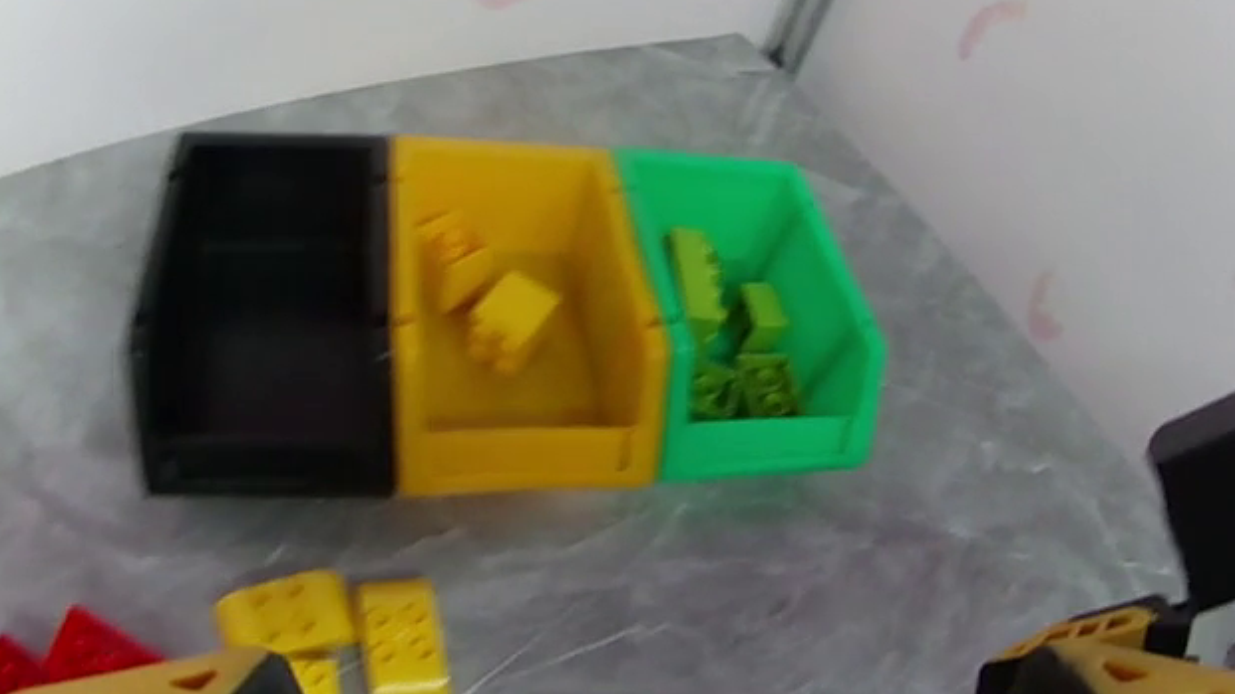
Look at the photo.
Q1. Which would be easier to squeeze onto a nearly full shelf, the yellow lego at pixel (x=400, y=631) or the black bin at pixel (x=257, y=337)?
A1. The yellow lego

Q2. Suppose another picture is butted against this photo's left edge. Is the yellow lego at pixel (x=400, y=631) nearer that shared border than the opposite edge?
A2. Yes

